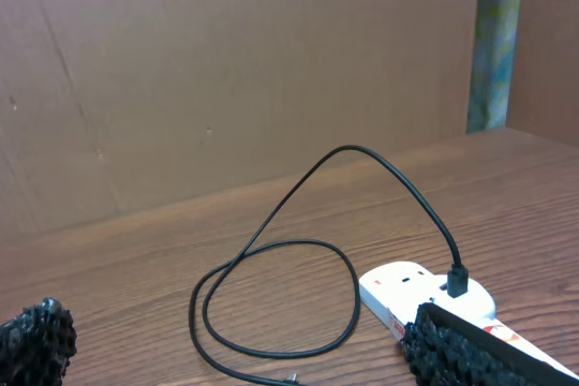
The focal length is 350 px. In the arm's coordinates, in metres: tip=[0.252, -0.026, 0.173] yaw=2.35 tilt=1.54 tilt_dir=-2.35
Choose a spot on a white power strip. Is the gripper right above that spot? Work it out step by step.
White power strip: pixel (400, 285)
Where the gripper would land: below the image
Error right in the image: about 0.108 m
Error up in the image: about 0.173 m
Image right, in the arm's axes = (cos(yaw), sin(yaw)) = (cos(2.35), sin(2.35)) = (-0.703, 0.711)
Image up, in the arm's axes = (-sin(yaw), cos(yaw)) = (-0.711, -0.703)
Move = error right * image right + error up * image up = 0.108 * (-0.703, 0.711) + 0.173 * (-0.711, -0.703) = (-0.199, -0.045) m
New position = tip + move = (0.252, -0.026) + (-0.199, -0.045) = (0.053, -0.071) m
Length of the move = sqrt((-0.199)^2 + (-0.045)^2) = 0.204 m
Lined up (within 0.02 m)? 0.204 >= 0.02, so no
